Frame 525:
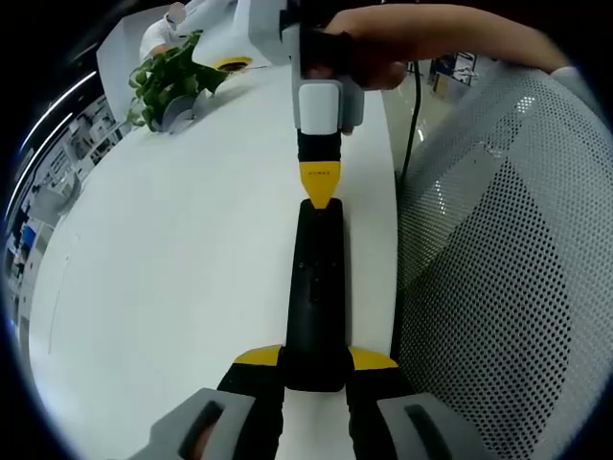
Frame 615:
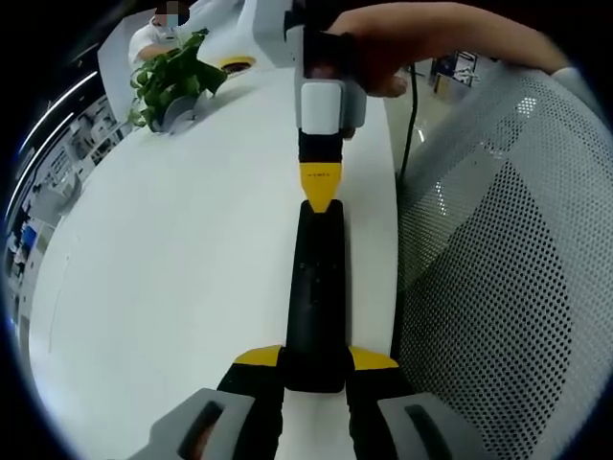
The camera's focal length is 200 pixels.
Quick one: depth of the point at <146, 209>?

8.1 in

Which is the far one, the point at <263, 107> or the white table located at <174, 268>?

the point at <263, 107>

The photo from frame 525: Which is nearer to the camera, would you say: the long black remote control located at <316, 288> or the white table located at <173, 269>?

the long black remote control

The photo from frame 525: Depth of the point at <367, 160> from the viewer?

8.9 in

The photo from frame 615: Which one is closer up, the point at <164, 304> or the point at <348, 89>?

the point at <348, 89>

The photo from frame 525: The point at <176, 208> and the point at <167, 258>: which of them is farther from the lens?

the point at <176, 208>

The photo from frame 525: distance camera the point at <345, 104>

4.0 in

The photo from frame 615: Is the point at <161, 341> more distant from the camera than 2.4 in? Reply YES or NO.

YES

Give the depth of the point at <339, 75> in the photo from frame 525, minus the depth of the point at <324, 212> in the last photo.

-2.9 in

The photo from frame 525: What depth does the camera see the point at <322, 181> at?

5.4 in

